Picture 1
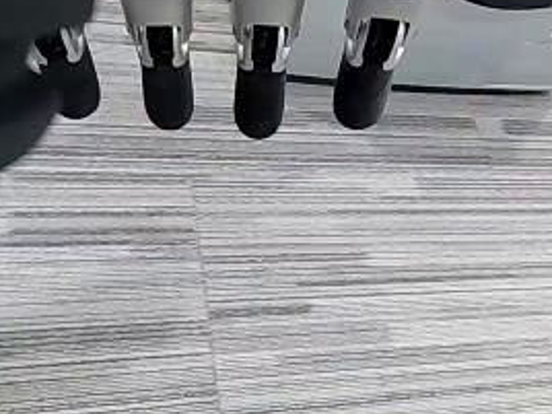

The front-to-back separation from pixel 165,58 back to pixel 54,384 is 45.4cm.
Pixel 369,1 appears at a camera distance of 15.0cm.
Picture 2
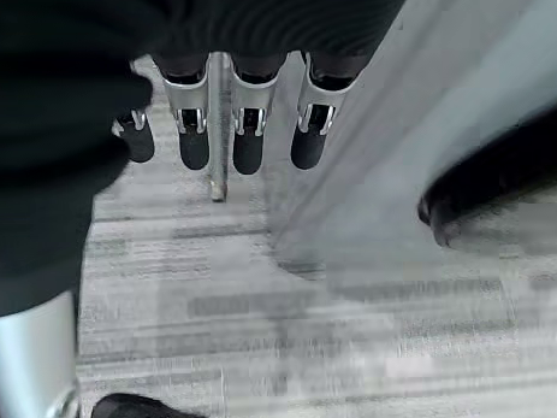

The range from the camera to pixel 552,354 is 67.9cm.
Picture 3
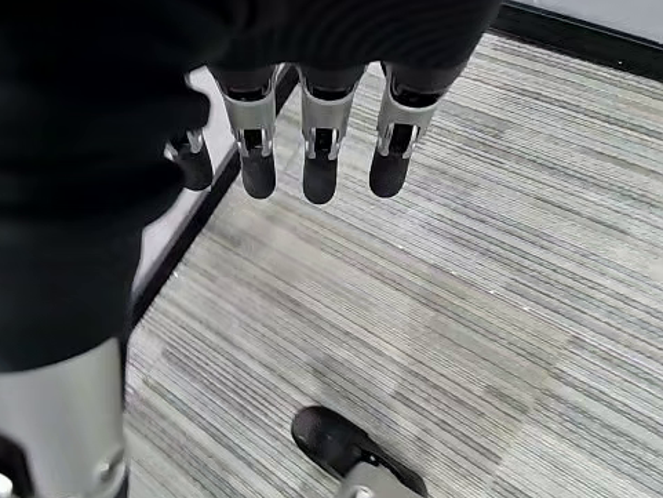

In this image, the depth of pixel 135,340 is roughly 68.9cm.
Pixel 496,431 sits 54.6cm from the camera.
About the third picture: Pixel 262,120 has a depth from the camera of 15.3cm.
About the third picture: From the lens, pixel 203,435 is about 61.3cm away.
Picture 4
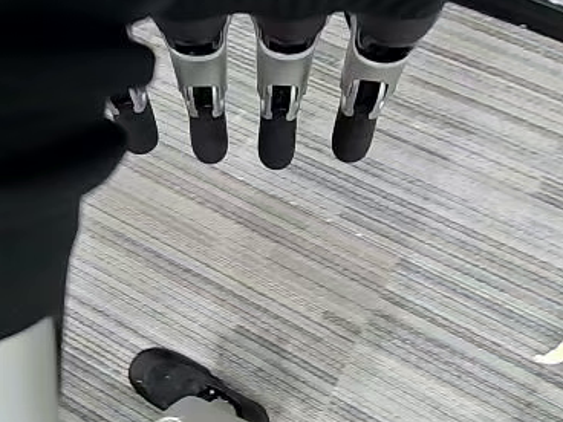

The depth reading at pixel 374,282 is 62.7cm.
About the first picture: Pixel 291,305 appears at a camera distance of 76.3cm.
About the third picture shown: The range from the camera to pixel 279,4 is 7.0cm.
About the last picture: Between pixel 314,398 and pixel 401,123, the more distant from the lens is pixel 401,123.
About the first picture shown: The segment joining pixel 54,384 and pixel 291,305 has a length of 28.2cm.
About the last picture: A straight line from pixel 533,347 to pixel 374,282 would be 20.4cm long.
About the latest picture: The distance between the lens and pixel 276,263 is 64.0cm.
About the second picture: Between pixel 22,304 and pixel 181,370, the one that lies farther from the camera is pixel 181,370.
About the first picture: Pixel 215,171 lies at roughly 82.7cm from the camera.
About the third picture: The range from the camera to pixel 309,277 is 66.5cm.
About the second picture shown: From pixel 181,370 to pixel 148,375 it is 5.2cm.
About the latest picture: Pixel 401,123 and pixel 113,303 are 46.8cm apart.
